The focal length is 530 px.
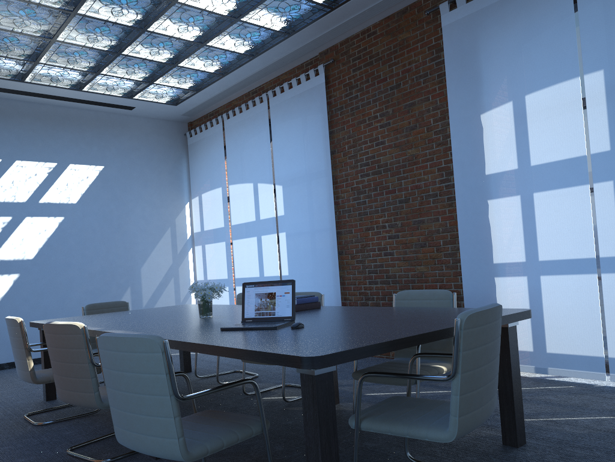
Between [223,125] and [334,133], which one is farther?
[223,125]

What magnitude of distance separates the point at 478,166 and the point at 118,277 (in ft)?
20.3

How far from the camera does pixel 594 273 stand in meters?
4.49

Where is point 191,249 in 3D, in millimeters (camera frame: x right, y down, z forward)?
(-2138, -43, 9792)

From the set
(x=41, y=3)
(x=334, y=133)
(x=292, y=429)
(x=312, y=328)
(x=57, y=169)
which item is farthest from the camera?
(x=57, y=169)

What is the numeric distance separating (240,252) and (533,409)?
18.2 ft

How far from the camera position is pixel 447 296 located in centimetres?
393

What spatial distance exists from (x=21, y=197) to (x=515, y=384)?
754 cm

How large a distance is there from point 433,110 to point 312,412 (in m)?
4.37

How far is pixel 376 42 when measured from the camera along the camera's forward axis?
20.8 ft

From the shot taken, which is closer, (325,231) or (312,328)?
(312,328)

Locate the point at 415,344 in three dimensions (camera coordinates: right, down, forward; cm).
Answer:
(50, 43, 248)

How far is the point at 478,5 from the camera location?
205 inches

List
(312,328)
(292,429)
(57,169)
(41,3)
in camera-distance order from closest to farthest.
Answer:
(312,328) < (292,429) < (41,3) < (57,169)

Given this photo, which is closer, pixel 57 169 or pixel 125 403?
pixel 125 403

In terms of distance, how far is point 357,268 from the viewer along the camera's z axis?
6.71 metres

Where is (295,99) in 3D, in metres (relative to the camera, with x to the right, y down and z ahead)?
(-0.16, -2.12, 7.39)

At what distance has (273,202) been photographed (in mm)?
7868

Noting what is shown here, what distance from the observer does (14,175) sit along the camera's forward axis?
26.2 ft

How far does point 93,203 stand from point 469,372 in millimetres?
7747

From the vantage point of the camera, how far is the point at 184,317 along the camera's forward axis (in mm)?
4583

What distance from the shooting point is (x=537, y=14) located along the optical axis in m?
4.77

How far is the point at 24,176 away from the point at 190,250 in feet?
9.73
